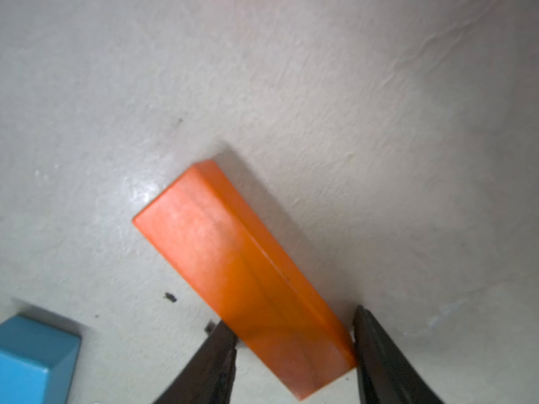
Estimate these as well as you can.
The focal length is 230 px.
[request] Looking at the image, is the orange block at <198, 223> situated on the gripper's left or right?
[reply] Left.
